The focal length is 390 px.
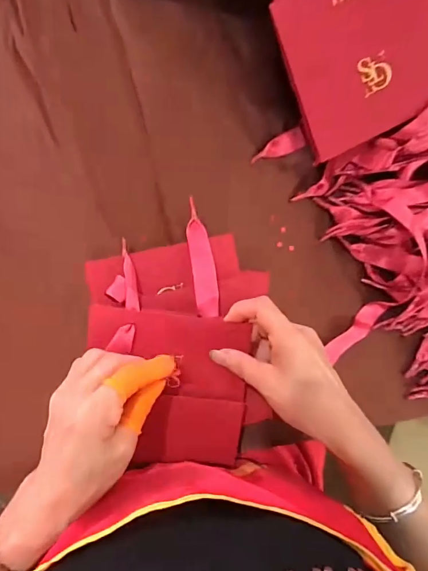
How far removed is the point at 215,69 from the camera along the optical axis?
0.404 m

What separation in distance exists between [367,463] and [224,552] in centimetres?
14.1

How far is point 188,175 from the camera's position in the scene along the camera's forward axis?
40.6cm

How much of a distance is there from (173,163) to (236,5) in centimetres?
16.7

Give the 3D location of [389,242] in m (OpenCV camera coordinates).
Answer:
(0.172, -0.042, 0.396)

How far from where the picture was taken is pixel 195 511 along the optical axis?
217mm

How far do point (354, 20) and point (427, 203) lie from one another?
6.79 inches

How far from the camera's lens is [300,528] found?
0.673ft

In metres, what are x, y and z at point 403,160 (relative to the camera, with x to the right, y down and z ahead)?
(0.181, -0.120, 0.392)

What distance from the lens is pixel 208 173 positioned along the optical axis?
0.407 meters

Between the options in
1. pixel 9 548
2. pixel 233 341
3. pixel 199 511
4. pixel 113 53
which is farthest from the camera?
pixel 113 53

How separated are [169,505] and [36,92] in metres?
0.369

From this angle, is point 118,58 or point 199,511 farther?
point 118,58

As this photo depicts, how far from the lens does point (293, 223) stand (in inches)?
15.99

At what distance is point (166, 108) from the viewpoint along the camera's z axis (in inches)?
15.56

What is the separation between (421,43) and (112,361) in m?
0.389

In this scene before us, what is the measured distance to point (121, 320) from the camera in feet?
1.062

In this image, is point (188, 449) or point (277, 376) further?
point (188, 449)

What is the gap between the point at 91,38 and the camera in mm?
374

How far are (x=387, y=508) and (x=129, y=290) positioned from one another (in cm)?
26.0

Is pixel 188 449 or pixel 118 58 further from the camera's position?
pixel 118 58

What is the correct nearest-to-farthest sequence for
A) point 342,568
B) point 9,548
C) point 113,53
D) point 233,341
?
point 342,568 < point 9,548 < point 233,341 < point 113,53

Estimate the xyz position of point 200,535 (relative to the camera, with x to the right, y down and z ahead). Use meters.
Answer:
(-0.008, 0.133, 0.200)
